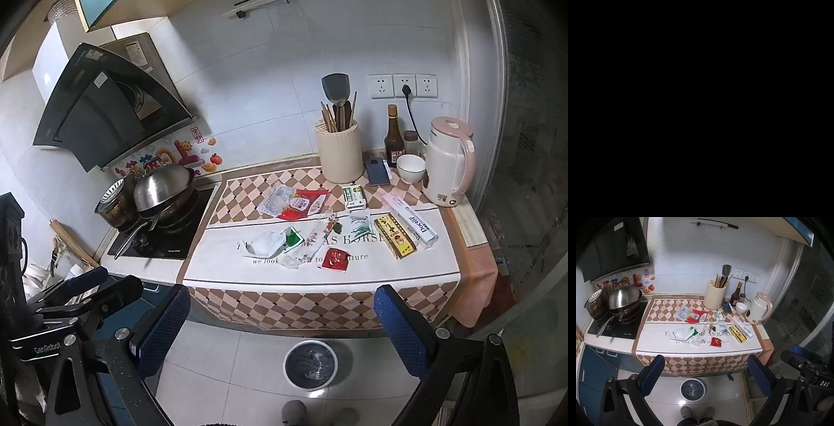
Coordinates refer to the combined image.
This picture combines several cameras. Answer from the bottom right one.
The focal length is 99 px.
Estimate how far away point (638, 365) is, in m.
0.648
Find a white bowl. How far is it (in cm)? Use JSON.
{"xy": [741, 308], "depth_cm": 82.1}
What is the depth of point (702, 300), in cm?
87.8
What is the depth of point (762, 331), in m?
0.733
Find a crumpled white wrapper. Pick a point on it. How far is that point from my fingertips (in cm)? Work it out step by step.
Where the fingertips would meet: pixel (705, 351), depth ≈ 13.1 cm
Crumpled white wrapper: pixel (681, 333), depth ≈ 61.0 cm
Forward = object depth - fingertip depth = 61.0 - 13.1 = 47.9 cm
Right of the fingertips ≈ -14.9 cm
Down from the fingertips ≈ 1.0 cm
Distance = √(forward² + right² + down²) = √(47.9² + (-14.9)² + 1.0²) = 50.2 cm
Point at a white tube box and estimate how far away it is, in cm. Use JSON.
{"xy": [743, 327], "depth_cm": 68.4}
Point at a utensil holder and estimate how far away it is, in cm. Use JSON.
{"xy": [714, 296], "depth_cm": 72.5}
